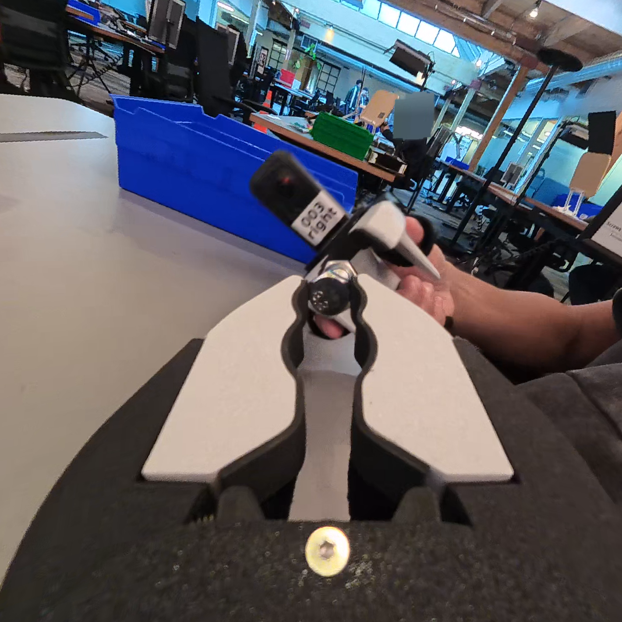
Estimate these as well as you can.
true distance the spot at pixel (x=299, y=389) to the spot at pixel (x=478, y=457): 0.038 m
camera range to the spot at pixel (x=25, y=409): 0.191 m
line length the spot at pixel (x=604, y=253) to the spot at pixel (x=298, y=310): 0.851 m
